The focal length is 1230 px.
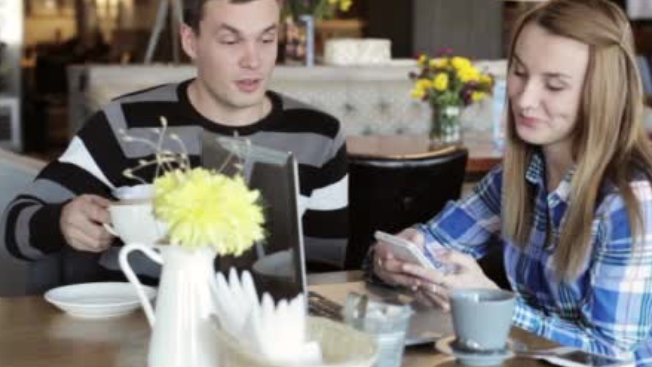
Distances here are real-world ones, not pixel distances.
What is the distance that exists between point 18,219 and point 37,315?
1.72 ft

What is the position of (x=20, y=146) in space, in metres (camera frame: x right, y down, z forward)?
(-2.40, -0.29, 9.77)

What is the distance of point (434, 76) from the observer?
16.1 feet

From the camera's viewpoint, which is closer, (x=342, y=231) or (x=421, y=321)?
(x=421, y=321)

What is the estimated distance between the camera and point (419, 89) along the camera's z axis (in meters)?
4.89

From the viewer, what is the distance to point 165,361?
1637 millimetres

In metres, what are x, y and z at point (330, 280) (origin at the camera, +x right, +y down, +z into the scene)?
(0.01, 0.18, 2.33)

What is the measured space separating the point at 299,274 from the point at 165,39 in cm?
1085

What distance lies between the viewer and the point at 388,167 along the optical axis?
12.3 ft

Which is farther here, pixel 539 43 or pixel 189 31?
pixel 189 31

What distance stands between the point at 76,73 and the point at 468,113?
2.11 meters

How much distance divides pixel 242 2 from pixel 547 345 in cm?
102

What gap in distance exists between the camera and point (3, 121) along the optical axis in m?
9.73

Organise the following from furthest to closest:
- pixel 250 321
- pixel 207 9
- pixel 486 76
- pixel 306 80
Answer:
pixel 306 80 > pixel 486 76 > pixel 207 9 > pixel 250 321

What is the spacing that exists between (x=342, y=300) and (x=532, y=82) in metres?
0.48

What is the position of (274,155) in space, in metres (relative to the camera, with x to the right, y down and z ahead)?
(-0.07, -0.04, 1.65)

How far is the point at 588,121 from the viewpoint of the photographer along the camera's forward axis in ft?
6.50

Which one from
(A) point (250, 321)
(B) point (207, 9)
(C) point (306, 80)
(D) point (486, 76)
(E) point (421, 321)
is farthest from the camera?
(C) point (306, 80)

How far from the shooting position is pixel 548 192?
7.08ft

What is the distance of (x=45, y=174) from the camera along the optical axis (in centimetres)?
256

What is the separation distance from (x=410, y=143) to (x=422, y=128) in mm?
1295

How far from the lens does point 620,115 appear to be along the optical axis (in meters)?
1.99

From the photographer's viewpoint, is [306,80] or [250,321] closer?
[250,321]
